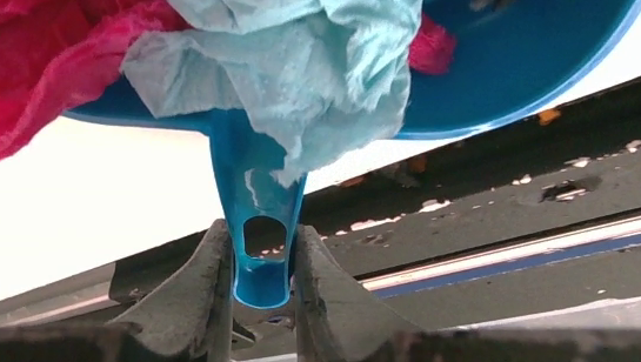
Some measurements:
Question: For this image, is point x=594, y=361 less than 86 millimetres away from the camera? Yes or no?
Answer: Yes

Question: Does the camera see point x=519, y=13 at a greater distance than point x=34, y=86? Yes or no?
Answer: Yes

Question: What's the camera's distance to point x=59, y=145? No need to be exact. Say it as you would aloud.
Answer: One hundred fifty-seven millimetres

Question: Camera distance of point x=193, y=91? No need to be exact. Say it as you would aloud.
Answer: Eighty-eight millimetres

Question: how far away is point x=521, y=131 from the camera in this shot
No need to be exact. Say it as you would aloud.
Answer: One hundred seventy-one millimetres

Question: What's the spatial distance between point x=129, y=49 and point x=59, y=145? No need to be exact. Say it as you would aloud.
Answer: Ninety-one millimetres

Question: Tell me the distance from the viewpoint to point x=129, y=49. No need to be exact. Say it as you would aloud.
Answer: Eighty-three millimetres

Question: Estimate the real-world distance between point x=193, y=91 and point x=594, y=361. No need to be exact. Say it as you would aloud.
Answer: Seventy-two millimetres

